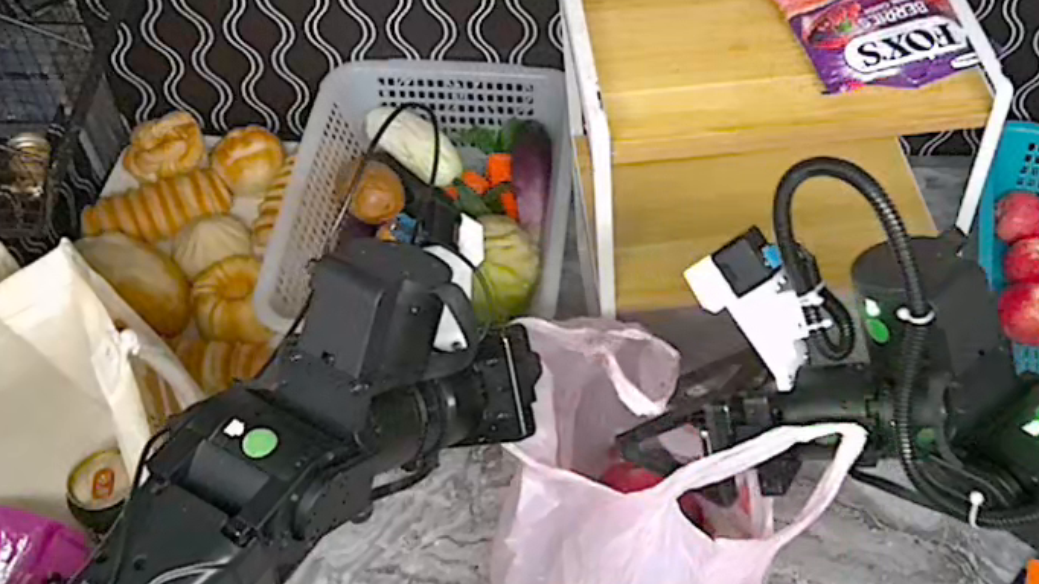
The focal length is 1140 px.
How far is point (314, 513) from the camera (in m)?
0.52
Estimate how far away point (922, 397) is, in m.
0.59
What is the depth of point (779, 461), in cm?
61.2
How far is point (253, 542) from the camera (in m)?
0.49
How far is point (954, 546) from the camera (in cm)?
95.7
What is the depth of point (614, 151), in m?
0.77
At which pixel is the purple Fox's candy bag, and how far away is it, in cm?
(879, 16), 81.9 cm
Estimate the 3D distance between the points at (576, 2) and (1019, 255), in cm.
52.6
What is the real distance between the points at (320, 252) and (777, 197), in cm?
60.1
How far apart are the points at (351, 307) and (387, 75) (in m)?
0.68
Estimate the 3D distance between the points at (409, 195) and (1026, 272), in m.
0.60
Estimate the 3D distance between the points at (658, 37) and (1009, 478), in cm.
42.8
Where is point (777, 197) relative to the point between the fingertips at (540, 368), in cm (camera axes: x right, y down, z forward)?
13.6, -10.3, -15.0
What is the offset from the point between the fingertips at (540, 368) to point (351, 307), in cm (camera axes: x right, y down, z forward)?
-7.8, -4.5, -22.0
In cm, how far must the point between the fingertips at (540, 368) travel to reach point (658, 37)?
26.7
